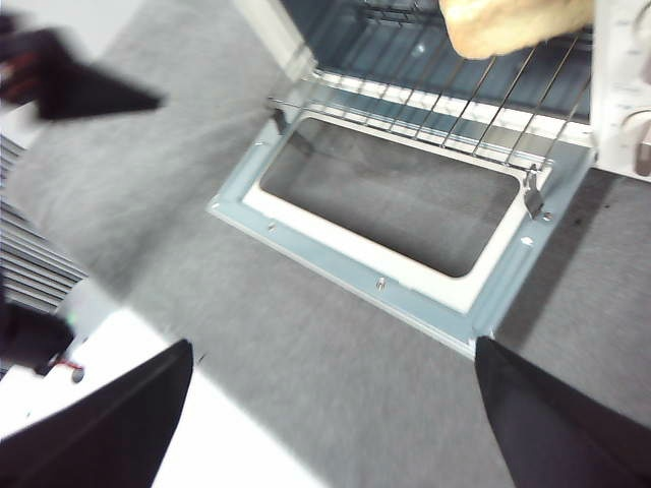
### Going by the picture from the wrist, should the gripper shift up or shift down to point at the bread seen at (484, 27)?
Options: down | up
up

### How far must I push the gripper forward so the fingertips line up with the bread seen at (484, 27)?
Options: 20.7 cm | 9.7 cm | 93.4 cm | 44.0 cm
20.7 cm

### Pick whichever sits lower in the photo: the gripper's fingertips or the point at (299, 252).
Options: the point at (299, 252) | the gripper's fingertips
the gripper's fingertips

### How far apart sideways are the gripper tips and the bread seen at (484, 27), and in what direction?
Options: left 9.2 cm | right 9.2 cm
right 9.2 cm

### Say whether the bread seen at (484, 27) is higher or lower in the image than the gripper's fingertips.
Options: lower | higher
higher

